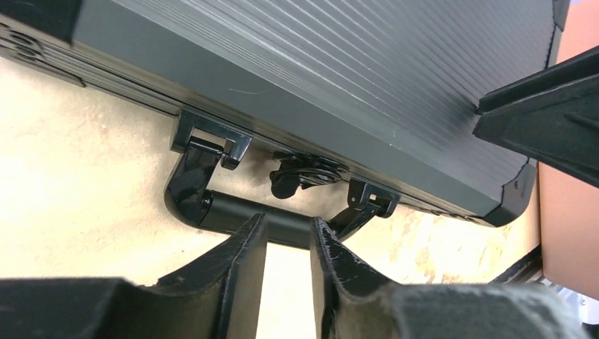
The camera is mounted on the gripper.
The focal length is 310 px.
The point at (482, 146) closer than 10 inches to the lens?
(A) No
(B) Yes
B
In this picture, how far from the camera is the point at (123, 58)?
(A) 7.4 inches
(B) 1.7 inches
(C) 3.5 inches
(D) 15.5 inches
C
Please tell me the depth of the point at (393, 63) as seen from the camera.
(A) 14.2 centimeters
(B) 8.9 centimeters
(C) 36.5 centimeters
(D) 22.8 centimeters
A
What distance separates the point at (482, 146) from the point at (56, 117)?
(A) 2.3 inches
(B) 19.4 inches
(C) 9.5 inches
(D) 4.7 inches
C
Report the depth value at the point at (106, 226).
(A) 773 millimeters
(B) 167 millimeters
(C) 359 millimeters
B
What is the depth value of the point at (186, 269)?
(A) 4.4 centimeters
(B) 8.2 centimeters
B
